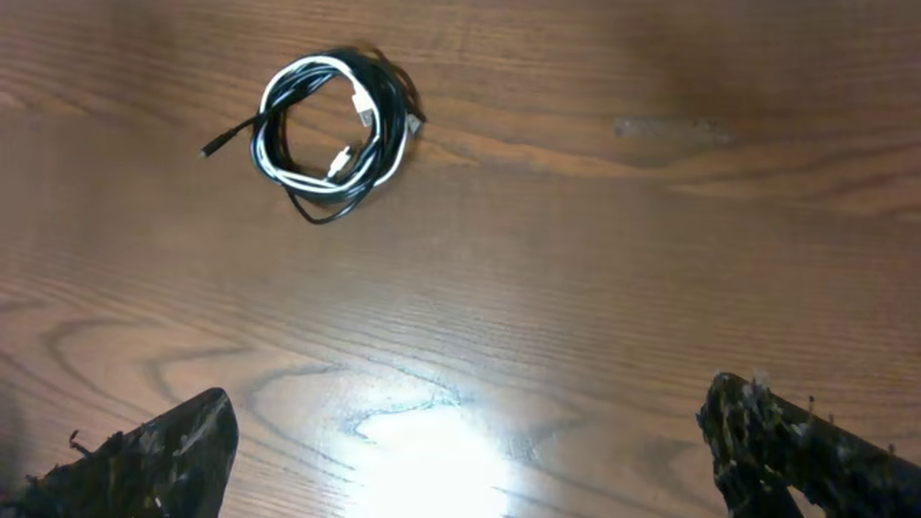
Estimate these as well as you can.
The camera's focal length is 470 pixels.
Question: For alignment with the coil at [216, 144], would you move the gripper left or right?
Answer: left

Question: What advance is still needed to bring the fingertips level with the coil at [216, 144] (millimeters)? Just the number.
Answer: 339

